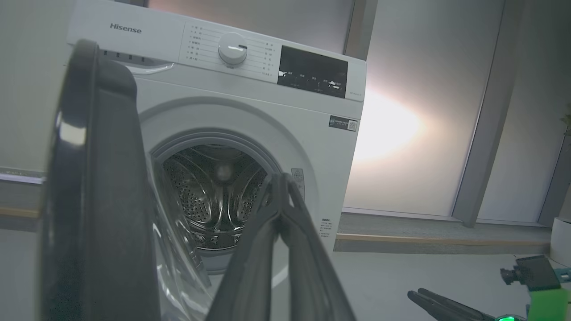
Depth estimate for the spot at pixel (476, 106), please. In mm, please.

Approximately 1530 millimeters

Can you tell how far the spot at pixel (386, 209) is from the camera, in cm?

Approximately 162.2 centimeters

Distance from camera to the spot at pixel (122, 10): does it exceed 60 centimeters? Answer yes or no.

No

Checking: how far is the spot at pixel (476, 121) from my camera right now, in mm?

Approximately 1557 millimeters

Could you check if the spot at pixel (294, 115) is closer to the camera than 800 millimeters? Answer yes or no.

Yes

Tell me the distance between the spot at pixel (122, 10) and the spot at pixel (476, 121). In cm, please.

Approximately 207.3 centimeters

